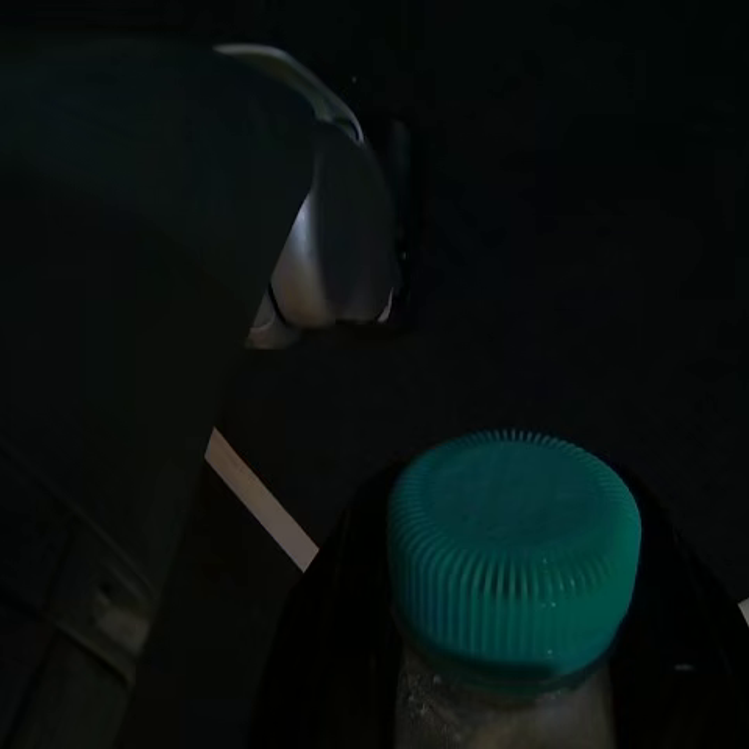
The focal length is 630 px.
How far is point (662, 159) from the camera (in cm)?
54.5
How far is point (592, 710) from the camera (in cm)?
6.7
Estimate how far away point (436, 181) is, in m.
0.55
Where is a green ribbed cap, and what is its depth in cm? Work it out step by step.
Pixel: (514, 531)
Endpoints: (389, 557), (637, 557)
Size in pixels = 637 - 389 = 248 px
Real size ≈ 2.6 cm
Depth = focal length × real size / size in pixels = 630 × 2.6 / 248 = 6.6 cm
